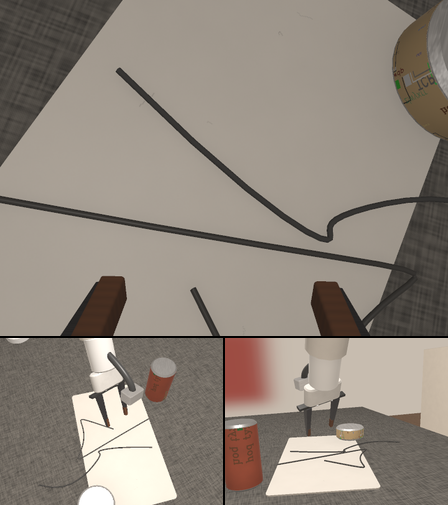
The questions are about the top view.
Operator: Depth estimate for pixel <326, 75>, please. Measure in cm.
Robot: Around 19 centimetres.
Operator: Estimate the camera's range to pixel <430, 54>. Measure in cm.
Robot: I'd say 17 centimetres.
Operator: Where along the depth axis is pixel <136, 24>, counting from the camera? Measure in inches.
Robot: Roughly 7 inches from the viewpoint.
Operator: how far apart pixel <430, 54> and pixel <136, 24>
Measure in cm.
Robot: Just about 16 centimetres.
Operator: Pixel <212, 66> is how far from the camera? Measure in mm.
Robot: Roughly 180 millimetres.
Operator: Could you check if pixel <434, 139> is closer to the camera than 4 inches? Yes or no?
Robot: no
